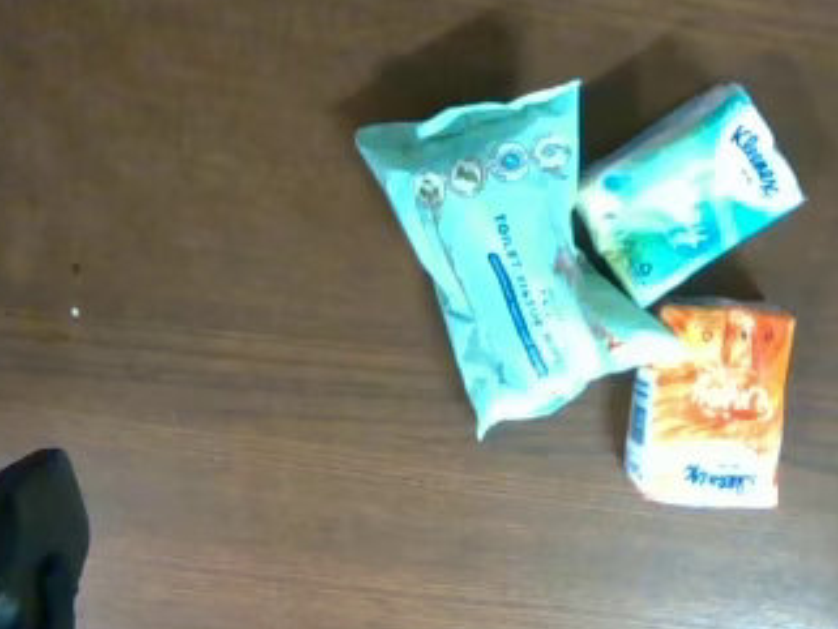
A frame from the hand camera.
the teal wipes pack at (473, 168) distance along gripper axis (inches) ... 8
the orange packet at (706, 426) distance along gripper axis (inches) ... 7
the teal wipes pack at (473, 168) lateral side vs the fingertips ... left
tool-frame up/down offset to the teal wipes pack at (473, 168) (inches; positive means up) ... -2
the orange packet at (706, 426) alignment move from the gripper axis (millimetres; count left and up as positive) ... (-73, -142)
